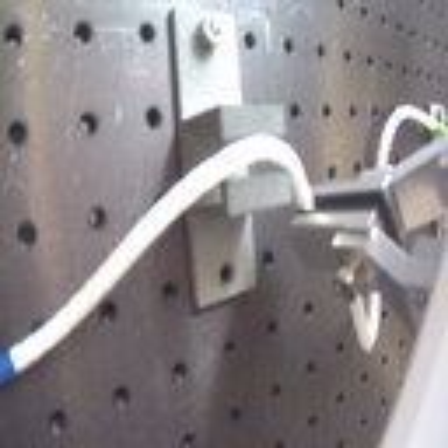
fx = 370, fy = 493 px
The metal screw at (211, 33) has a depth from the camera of five inches.
